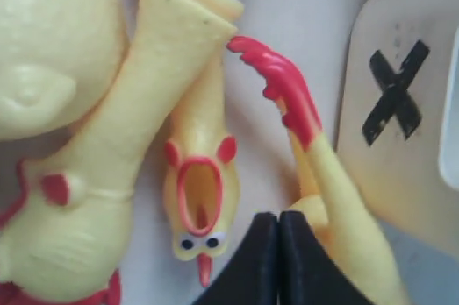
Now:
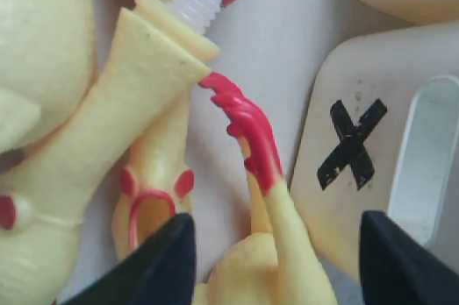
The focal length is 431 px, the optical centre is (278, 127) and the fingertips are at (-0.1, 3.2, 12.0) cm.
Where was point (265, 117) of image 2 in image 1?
[297, 70]
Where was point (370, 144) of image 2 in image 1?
[415, 89]
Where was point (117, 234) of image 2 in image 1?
[168, 204]
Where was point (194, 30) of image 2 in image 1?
out of view
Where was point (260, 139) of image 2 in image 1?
[294, 92]
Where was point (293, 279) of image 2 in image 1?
[343, 231]
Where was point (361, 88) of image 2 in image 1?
[399, 34]
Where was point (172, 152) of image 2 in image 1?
[211, 119]
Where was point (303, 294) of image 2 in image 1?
[354, 244]
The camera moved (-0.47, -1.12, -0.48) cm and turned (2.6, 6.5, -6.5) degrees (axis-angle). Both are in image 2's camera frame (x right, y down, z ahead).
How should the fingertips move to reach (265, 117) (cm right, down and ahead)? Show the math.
Match in image 1: (297, 70)
Lens distortion: small
Without the rotation = (297, 70) rotated by (-2.6, -6.5, 6.5) degrees = (253, 89)
Shift in y = 89 - 117 = -28 px
Pixels from centre = 89 - 127 = -38 px
Depth = (focal length × move down - pixels from centre × move ahead) / shift = (431 × (-1.12) - (-38) × (-0.48)) / (-28) = (-482.72 - 18.24) / (-28) = -500.96 / (-28) = 17.9 cm
Right of the camera = (x - centre x) × depth / focal length = (265 - 278) × 17.9 / 431 = -0.5 cm
Down from the camera = (y - centre y) × depth / focal length = (117 - 127) × 17.9 / 431 = -0.4 cm
Offset = (right, down, depth) - fingertips = (-0.5, -0.4, 17.9) - (-0.1, 3.2, 12.0) = (-0.4, -3.6, 5.9) cm
Between the fingers? no
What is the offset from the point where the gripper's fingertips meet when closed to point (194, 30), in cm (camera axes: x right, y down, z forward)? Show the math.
Match in image 1: out of view, so can't triangulate
Depth ≈ 16.9 cm
Right of the camera = (x - centre x) × depth / focal length = (194 - 278) × 16.9 / 431 = -3.3 cm
Down from the camera = (y - centre y) × depth / focal length = (30 - 127) × 16.9 / 431 = -3.8 cm
Offset = (right, down, depth) - fingertips = (-3.3, -3.8, 16.9) - (-0.1, 3.2, 12.0) = (-3.2, -7.0, 4.9) cm
Between the fingers? no
